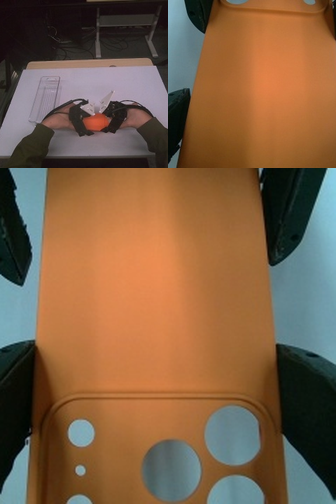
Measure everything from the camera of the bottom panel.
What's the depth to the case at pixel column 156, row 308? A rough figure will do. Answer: The depth is 9 centimetres.
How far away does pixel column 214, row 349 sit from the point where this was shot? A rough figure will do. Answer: I'd estimate 9 centimetres.
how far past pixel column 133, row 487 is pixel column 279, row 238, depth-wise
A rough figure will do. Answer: My estimate is 3 centimetres.
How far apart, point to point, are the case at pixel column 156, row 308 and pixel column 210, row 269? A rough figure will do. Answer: Looks like 2 centimetres.
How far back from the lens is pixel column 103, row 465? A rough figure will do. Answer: Pixel column 103, row 465 sits about 8 centimetres away.
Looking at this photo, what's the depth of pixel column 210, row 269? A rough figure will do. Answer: Roughly 9 centimetres from the viewpoint.
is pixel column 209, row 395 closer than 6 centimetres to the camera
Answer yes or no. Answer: No.
